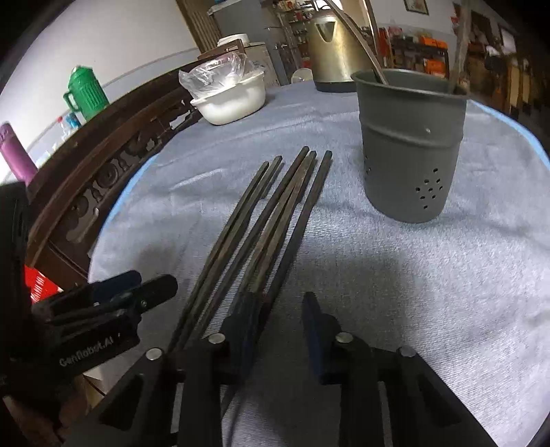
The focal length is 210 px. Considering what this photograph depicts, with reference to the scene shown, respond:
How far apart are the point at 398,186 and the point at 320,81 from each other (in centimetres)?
42.0

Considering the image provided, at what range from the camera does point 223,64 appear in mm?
302

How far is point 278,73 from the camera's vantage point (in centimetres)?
200.7

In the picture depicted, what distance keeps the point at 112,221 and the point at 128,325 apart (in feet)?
1.094

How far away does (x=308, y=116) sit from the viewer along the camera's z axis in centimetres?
30.8

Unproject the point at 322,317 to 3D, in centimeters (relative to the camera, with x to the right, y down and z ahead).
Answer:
(2.0, 3.3, 8.9)

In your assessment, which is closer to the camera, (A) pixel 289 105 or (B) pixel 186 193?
(B) pixel 186 193

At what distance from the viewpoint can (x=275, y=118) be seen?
0.340 m

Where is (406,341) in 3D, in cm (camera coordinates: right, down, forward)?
(7.3, 5.7, 9.5)

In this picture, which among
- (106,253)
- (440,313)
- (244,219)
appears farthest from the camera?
(106,253)

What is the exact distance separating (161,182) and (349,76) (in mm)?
437

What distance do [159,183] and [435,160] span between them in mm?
377

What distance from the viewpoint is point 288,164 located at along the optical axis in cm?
22.9

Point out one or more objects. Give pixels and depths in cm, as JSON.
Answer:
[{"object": "grey holder", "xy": [411, 148], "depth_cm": 9.4}]

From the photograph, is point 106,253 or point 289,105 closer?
point 106,253

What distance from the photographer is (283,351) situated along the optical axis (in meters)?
0.115

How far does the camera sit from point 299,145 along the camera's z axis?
250 mm

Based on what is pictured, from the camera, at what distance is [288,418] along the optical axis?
89 millimetres
